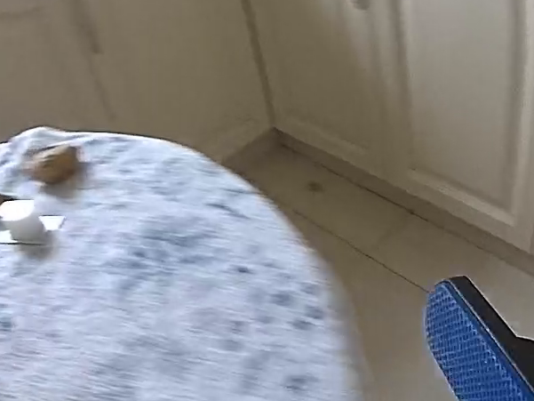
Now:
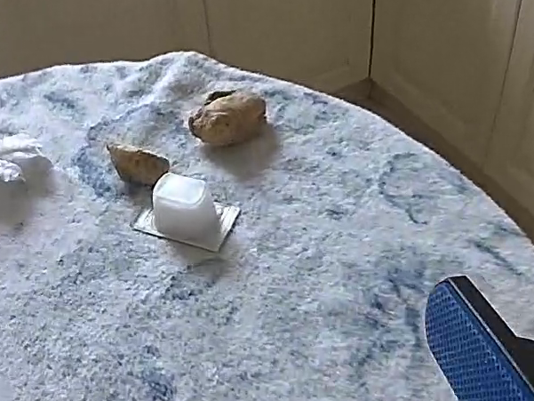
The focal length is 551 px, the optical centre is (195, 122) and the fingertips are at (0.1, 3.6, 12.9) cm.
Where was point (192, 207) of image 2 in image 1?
[24, 219]
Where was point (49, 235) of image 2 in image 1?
out of view
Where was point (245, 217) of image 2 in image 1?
[66, 222]
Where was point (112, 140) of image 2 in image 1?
out of view
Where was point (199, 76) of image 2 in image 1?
[43, 142]
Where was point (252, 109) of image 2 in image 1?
[67, 154]
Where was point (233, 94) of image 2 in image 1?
[55, 147]
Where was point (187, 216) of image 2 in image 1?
[21, 225]
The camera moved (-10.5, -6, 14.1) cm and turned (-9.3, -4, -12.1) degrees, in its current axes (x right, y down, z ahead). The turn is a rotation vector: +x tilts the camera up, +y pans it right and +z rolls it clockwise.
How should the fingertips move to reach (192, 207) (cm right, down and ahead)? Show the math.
Same point in image 1: (24, 219)
Lens distortion: too large to triangulate
Depth by eye ≈ 26.5 cm
Right of the camera = (x - centre x) * depth / focal length = (192 - 195) * 26.5 / 551 = -0.1 cm
Down from the camera = (y - centre y) * depth / focal length = (207 - 122) * 26.5 / 551 = 4.1 cm
Offset = (right, down, depth) - fingertips = (-0.1, 4.1, 26.5) - (0.1, 3.6, 12.9) = (-0.2, 0.5, 13.6) cm
Is that point where the fingertips would close? no
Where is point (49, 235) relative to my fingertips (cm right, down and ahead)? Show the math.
Same point in image 1: out of view, so can't triangulate
Depth by eye ≈ 28.8 cm
Right of the camera ≈ -8.0 cm
Down from the camera ≈ 6.1 cm
Offset = (right, down, depth) - fingertips = (-8.0, 6.1, 28.8) - (0.1, 3.6, 12.9) = (-8.1, 2.5, 15.9) cm
Is that point where the fingertips would close? no
